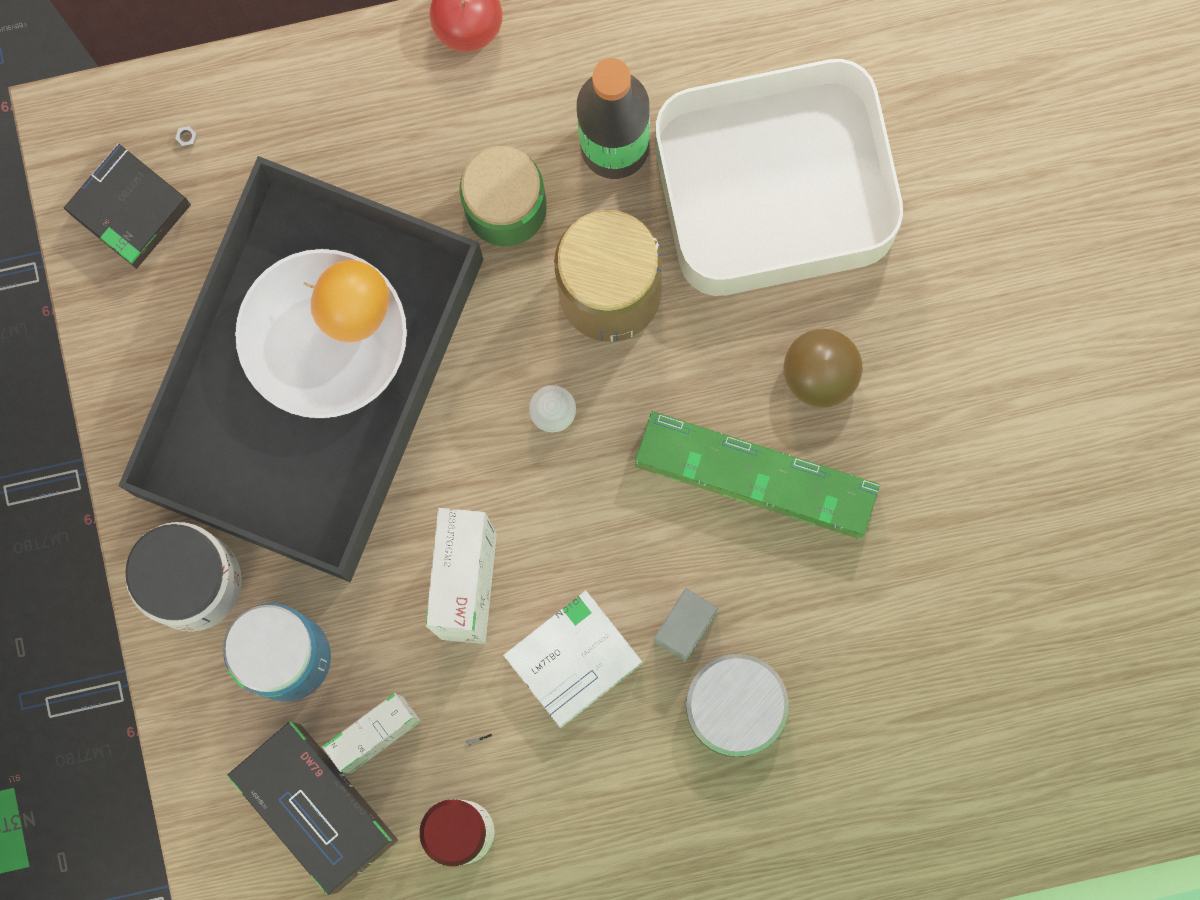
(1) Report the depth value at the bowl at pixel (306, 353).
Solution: 2.46 meters
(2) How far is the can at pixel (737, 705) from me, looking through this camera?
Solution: 2.39 meters
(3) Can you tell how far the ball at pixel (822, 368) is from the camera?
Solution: 2.39 meters
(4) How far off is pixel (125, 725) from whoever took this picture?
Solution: 3.19 meters
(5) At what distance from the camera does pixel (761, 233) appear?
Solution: 2.47 meters
